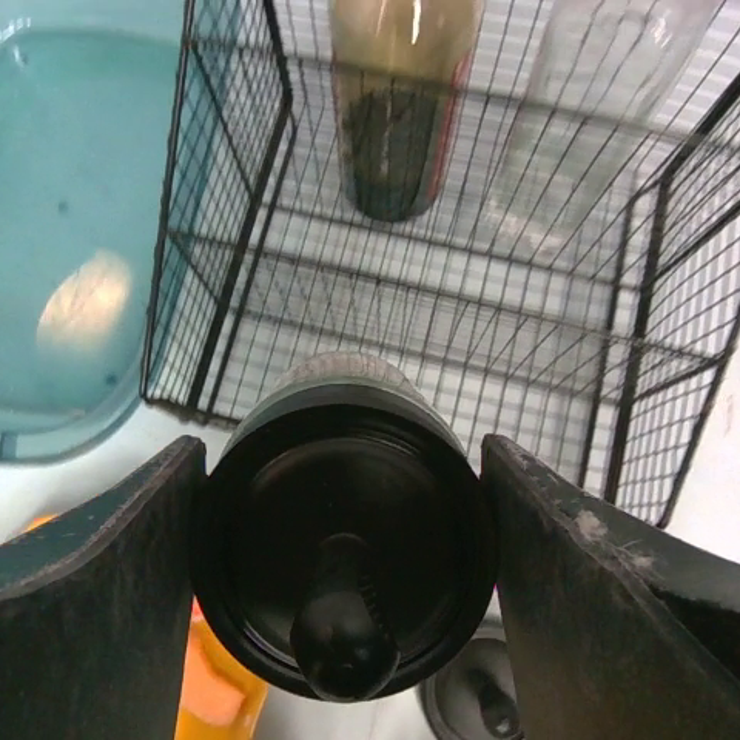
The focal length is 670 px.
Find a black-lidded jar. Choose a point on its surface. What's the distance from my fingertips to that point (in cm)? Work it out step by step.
Where the fingertips would meet: at (345, 449), depth ≈ 14.9 cm
Black-lidded jar: at (344, 520), depth ≈ 12.2 cm
Ahead = object depth - fingertip depth = 12.2 - 14.9 = -2.7 cm
Right of the fingertips ≈ 0.0 cm
Down from the fingertips ≈ 1.0 cm
Straight-line distance = sqrt(ahead^2 + right^2 + down^2) = sqrt((-2.7)^2 + 0.0^2 + 1.0^2) = 2.9 cm
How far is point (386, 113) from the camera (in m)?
0.302
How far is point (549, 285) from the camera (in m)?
0.448
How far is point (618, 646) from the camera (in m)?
0.074
